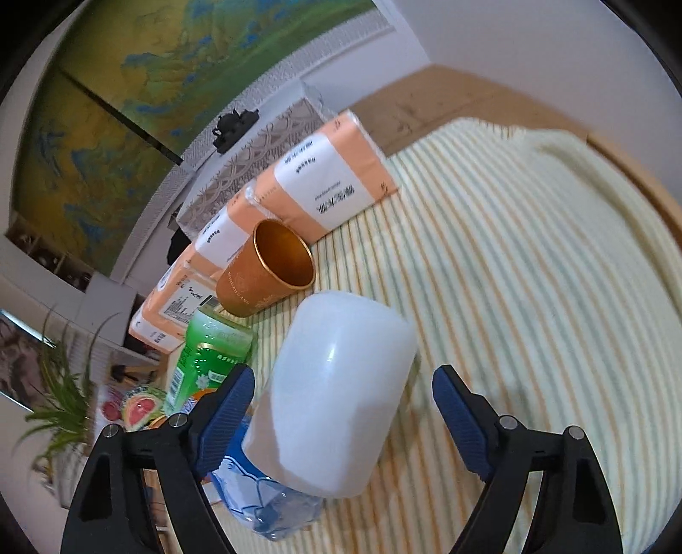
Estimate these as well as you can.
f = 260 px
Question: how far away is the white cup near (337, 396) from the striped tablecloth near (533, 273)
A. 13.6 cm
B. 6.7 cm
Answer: A

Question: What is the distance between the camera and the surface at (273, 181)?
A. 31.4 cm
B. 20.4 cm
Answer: B

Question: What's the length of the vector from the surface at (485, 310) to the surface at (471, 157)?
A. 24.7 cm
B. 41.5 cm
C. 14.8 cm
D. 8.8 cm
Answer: C

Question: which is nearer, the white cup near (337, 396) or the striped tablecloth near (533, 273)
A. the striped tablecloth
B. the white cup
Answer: B

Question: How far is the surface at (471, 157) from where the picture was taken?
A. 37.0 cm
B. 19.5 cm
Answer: B

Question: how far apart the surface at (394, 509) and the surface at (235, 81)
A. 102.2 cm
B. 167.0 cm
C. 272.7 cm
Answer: B

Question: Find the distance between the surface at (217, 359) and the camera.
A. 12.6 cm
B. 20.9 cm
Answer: B

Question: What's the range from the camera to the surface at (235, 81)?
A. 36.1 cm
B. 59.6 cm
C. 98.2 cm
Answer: C

